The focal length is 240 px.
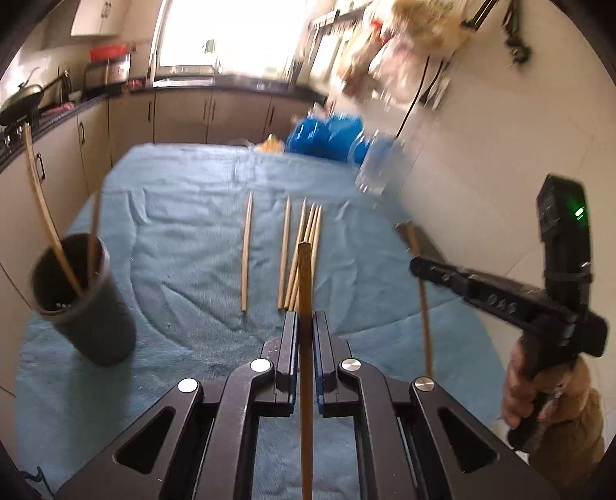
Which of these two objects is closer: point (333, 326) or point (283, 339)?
point (283, 339)

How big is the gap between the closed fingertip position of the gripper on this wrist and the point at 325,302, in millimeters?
163

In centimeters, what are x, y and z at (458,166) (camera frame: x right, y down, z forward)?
(41.0, -24.4, 50.6)

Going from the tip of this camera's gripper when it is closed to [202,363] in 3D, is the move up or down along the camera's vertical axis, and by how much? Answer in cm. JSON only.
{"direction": "down", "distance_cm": 6.6}

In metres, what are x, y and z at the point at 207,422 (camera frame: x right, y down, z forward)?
(-0.032, 0.055, 0.059)

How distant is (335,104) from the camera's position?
1155 mm

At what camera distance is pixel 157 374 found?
16.6cm

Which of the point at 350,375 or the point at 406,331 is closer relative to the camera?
the point at 350,375

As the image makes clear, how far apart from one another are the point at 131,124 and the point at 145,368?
1598mm

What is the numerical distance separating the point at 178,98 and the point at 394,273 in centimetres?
148.3

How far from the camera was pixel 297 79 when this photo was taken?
148.2cm

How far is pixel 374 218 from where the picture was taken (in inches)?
18.92

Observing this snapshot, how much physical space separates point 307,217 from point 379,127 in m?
0.676

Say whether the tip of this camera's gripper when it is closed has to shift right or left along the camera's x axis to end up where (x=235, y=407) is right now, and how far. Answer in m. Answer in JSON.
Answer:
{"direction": "left", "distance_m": 0.020}

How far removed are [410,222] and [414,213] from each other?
0.748ft

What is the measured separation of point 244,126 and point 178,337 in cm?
143.8

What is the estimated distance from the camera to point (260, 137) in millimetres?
1372

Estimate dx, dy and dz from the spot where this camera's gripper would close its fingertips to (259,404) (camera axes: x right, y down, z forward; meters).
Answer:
(-0.015, 0.014, -0.064)

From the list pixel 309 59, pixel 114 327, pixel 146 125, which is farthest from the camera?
pixel 309 59

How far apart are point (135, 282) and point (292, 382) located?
24.4cm

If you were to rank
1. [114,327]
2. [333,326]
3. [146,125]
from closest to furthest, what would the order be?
[114,327] → [333,326] → [146,125]

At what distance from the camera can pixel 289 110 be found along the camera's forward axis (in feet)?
4.200

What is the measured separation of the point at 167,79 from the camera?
1.152 meters

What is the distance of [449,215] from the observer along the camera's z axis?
552 millimetres

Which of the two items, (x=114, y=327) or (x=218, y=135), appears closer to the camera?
(x=114, y=327)

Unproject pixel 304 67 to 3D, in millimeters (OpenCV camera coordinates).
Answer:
(-13, -1471, 1394)

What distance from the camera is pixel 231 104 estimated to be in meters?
1.163
